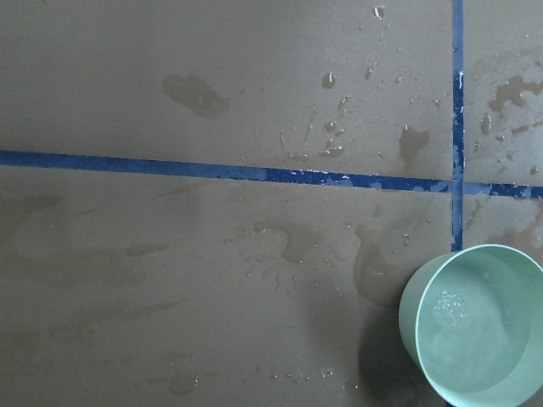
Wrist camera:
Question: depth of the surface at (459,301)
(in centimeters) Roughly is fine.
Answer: I'd say 32 cm.

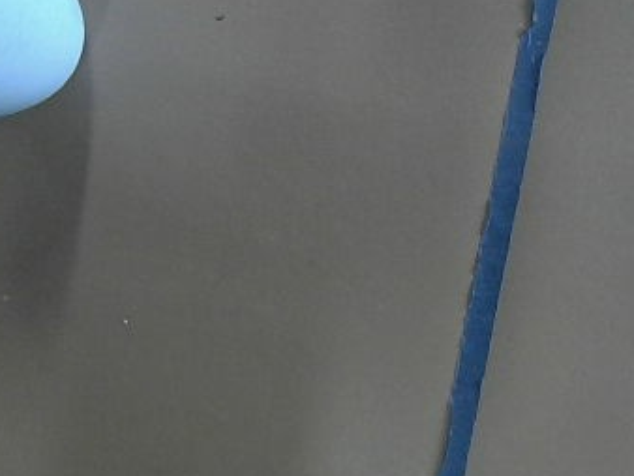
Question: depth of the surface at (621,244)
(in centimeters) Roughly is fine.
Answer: I'd say 30 cm.

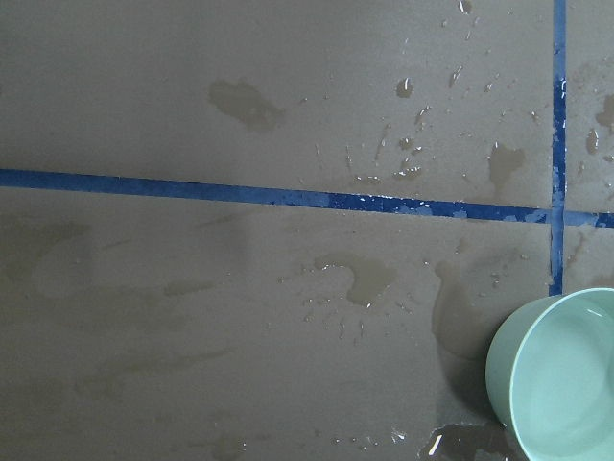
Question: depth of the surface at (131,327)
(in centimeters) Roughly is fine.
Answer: I'd say 26 cm.

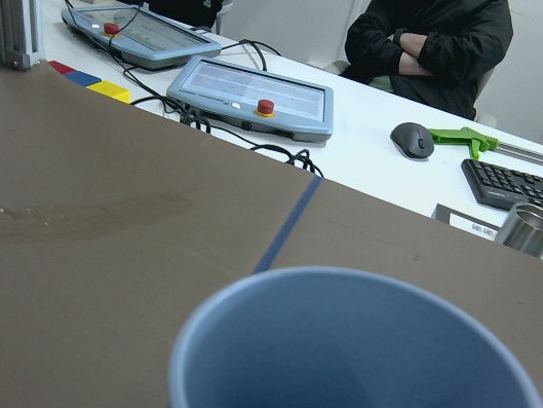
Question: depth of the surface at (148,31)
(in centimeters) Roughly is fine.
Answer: I'd say 103 cm.

